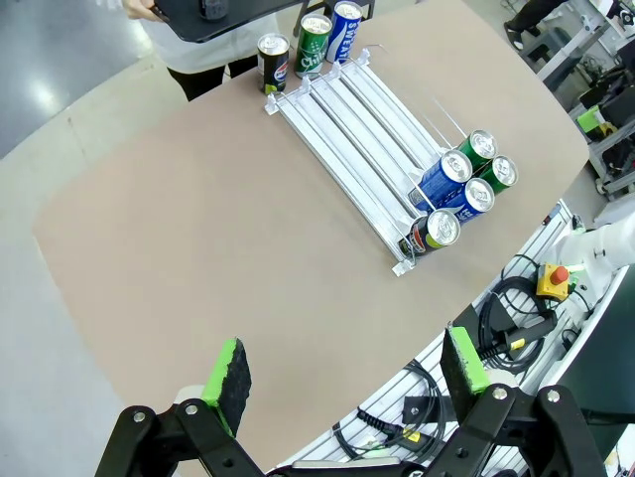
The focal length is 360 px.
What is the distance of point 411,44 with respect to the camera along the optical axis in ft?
2.359

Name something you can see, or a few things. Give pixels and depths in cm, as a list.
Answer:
- rack [347, 109]: 64.1 cm

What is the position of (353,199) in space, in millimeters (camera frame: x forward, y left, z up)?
(599, -62, 72)

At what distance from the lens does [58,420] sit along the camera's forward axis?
114.2cm

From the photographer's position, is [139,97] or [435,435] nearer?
[435,435]

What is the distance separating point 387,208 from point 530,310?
499mm

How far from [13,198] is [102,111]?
24.84 inches

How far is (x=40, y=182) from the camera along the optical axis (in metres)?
1.347

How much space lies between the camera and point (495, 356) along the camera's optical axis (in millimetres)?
708

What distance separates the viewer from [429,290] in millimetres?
594

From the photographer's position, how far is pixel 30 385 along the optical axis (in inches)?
45.29

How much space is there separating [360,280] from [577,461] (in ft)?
1.685

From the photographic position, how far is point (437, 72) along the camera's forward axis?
2.332ft

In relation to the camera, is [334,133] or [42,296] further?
[42,296]

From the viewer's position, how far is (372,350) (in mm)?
556

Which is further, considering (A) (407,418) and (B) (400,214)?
(A) (407,418)

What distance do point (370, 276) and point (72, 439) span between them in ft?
4.946

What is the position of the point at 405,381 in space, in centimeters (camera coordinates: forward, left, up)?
(68.8, -18.2, -28.5)
